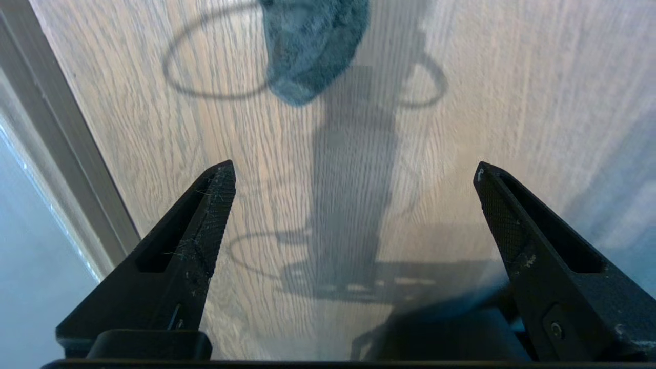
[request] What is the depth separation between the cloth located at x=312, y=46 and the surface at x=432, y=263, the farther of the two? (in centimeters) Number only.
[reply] 19.9
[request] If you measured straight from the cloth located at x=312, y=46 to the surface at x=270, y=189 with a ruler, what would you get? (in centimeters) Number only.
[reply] 18.0
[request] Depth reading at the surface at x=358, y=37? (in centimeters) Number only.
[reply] 30.6
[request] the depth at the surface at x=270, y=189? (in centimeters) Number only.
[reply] 41.6
